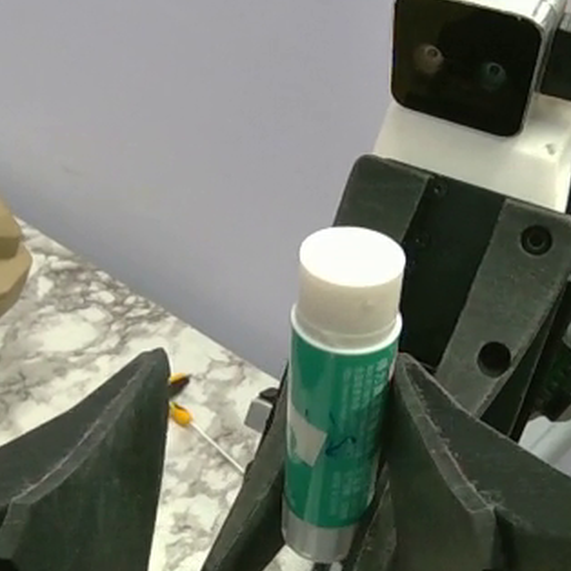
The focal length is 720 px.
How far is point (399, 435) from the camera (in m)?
0.12
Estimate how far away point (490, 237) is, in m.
0.20
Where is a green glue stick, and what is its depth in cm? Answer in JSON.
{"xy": [344, 317], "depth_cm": 11.9}
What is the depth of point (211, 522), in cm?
64.2
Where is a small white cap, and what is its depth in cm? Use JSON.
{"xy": [351, 266], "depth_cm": 12.0}
